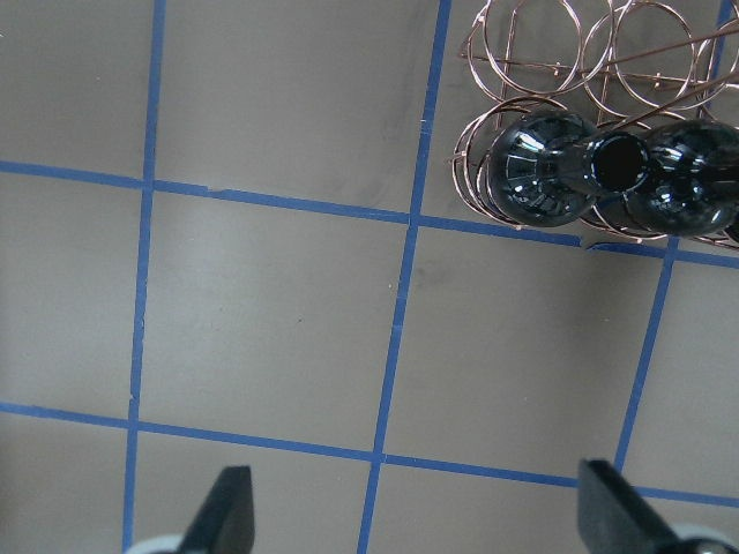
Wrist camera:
- sensor-to-spot at pixel (689,471) distance: 53 centimeters.
- farther from camera (the spot at pixel (109,404) vs the spot at pixel (222,506)): The spot at pixel (109,404).
- the spot at pixel (689,397) camera distance: 51 centimeters.
